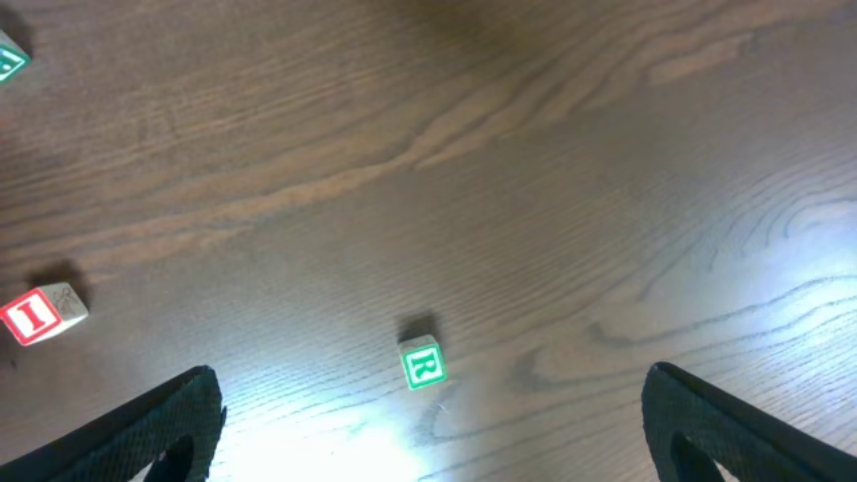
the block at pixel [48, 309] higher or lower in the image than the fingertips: higher
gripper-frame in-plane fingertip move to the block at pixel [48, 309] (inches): left by 10.1 and down by 3.7
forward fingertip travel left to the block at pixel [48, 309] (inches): 6.8
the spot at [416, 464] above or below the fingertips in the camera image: below
